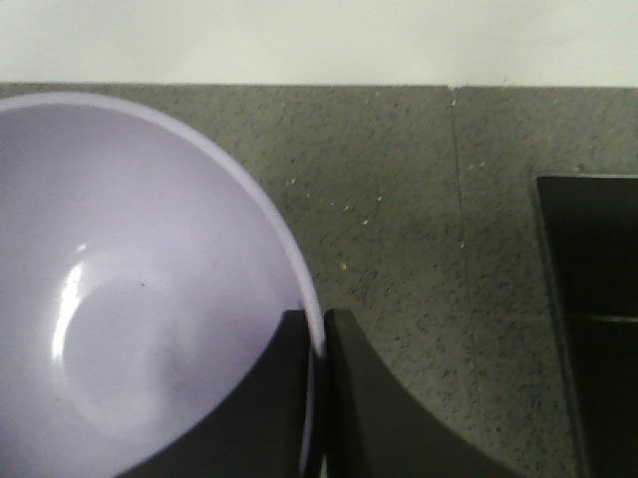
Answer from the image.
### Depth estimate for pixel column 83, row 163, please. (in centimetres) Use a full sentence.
In camera coordinates, pixel column 83, row 163 has a depth of 14.2 centimetres.

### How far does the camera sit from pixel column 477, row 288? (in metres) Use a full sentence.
The z-distance from the camera to pixel column 477, row 288 is 0.352 metres.

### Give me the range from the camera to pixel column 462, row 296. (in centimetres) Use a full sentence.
Pixel column 462, row 296 sits 35.0 centimetres from the camera.

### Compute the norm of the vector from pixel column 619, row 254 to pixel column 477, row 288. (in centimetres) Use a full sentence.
Pixel column 477, row 288 lies at a distance from pixel column 619, row 254 of about 10.1 centimetres.

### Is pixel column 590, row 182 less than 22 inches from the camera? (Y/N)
Y

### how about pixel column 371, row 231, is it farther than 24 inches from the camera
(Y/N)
N

